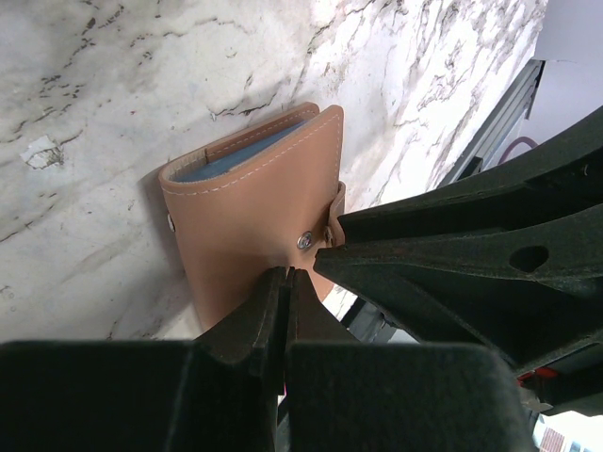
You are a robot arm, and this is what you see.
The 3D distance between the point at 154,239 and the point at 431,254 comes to 9 cm.
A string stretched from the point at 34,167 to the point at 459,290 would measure 13 cm.
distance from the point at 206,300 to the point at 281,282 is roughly 3 cm
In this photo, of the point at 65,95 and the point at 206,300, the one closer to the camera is the point at 65,95.
